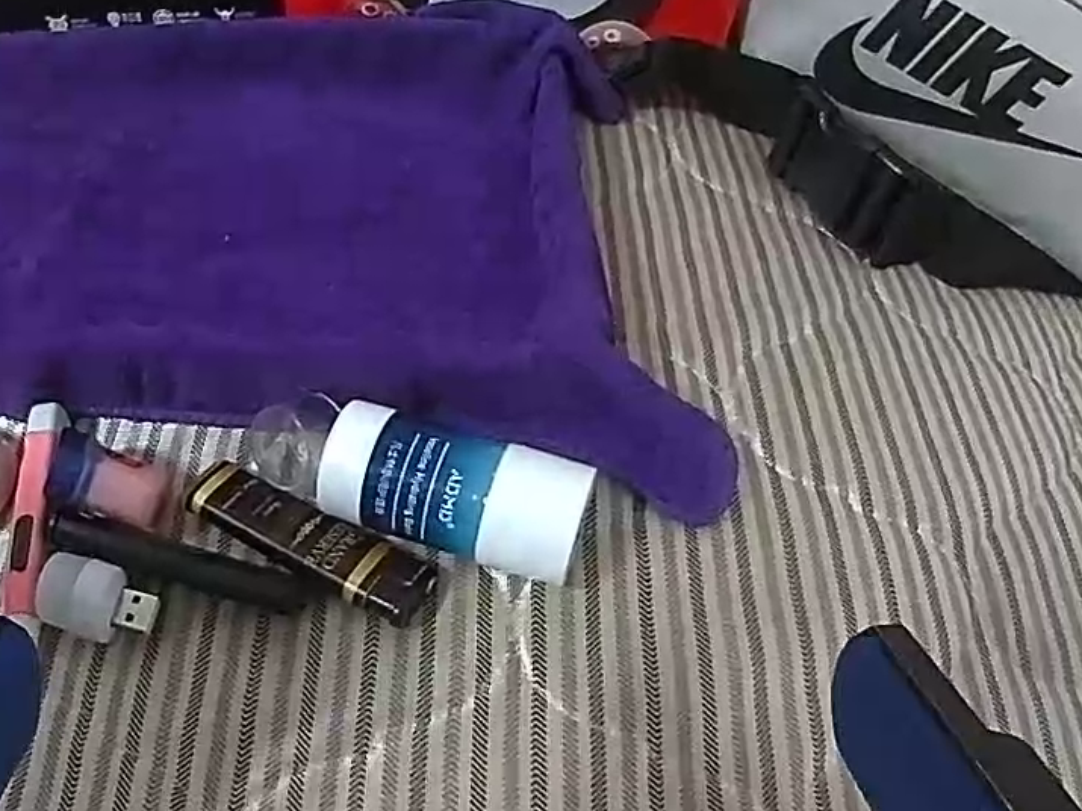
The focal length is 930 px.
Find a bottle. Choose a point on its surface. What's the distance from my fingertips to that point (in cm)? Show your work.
Where the fingertips would meet: at (445, 613), depth ≈ 12.9 cm
Bottle: at (507, 507), depth ≈ 24.7 cm
Forward = object depth − fingertip depth = 24.7 − 12.9 = 11.8 cm
Right of the fingertips ≈ 1.8 cm
Down from the fingertips ≈ 0.4 cm
Distance = √(forward² + right² + down²) = √(11.8² + 1.8² + 0.4²) = 11.9 cm
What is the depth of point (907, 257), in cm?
36.2
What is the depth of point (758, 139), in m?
0.42
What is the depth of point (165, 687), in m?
0.24
